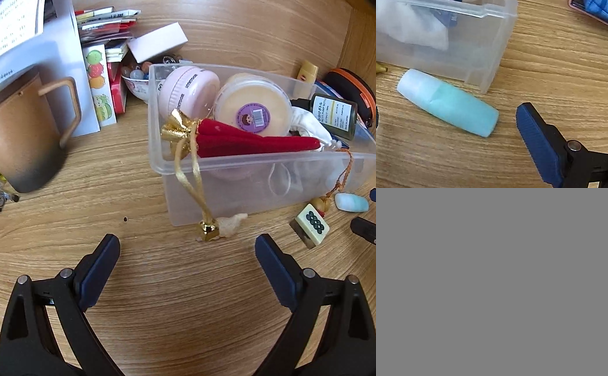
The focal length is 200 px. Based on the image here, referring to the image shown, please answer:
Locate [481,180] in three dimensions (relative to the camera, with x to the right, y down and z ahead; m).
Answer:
(-0.004, 0.057, 0.121)

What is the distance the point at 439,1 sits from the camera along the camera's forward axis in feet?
0.26

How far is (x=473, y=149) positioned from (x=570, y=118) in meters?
0.08

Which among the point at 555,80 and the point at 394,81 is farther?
the point at 555,80

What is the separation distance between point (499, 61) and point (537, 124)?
41 millimetres

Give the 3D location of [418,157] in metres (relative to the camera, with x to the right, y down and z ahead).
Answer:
(-0.045, 0.043, 0.118)

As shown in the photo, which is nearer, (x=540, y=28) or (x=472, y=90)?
(x=472, y=90)

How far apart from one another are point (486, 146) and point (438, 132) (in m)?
0.03

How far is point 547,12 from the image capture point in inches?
8.23

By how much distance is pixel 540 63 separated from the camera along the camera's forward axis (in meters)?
0.17

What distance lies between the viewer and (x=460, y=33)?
9.4 cm

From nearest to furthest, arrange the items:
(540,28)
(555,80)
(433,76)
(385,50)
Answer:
(385,50), (433,76), (555,80), (540,28)

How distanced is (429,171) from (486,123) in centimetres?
4.8

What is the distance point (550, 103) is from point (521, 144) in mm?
42

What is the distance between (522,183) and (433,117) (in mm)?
78

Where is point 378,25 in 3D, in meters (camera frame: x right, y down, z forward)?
(-0.065, -0.038, 0.094)

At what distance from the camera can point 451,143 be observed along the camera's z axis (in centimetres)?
12.7

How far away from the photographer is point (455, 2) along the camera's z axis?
0.08 meters

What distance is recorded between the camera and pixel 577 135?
0.487 feet

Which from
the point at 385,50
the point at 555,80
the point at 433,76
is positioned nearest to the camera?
the point at 385,50

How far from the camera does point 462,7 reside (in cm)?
8.0

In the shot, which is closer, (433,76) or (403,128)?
(403,128)

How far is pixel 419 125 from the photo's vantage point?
0.13m
